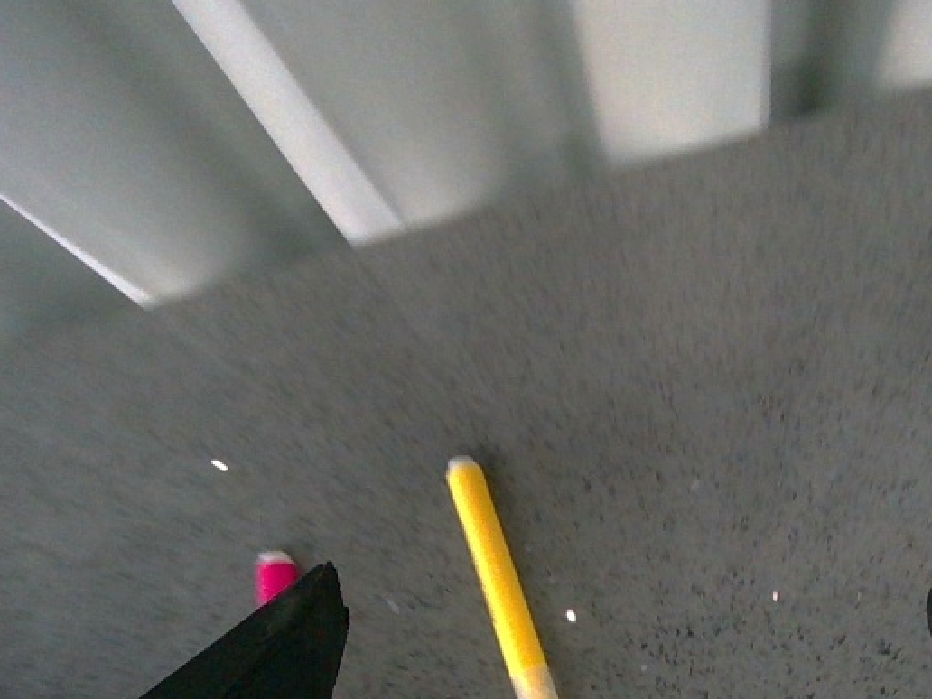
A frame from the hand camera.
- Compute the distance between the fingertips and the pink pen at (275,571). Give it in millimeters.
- 273mm.
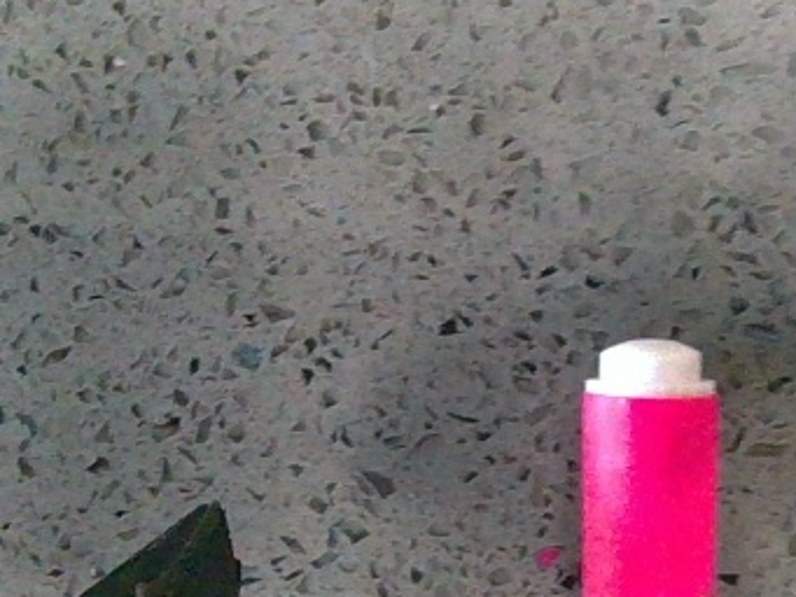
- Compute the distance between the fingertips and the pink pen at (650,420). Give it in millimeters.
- 14mm.
